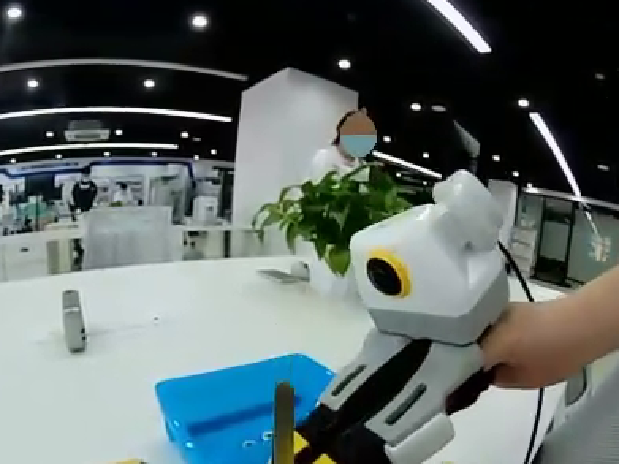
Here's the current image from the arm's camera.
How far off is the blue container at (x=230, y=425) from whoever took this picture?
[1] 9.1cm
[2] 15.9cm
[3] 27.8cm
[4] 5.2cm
3
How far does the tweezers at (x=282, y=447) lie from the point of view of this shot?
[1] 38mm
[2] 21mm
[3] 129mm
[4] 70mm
3
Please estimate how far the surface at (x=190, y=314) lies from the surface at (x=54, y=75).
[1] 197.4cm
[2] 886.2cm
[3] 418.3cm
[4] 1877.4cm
3
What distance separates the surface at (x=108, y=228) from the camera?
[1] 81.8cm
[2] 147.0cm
2
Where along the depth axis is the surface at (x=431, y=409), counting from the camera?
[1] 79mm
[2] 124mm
2
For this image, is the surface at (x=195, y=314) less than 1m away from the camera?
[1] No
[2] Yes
2
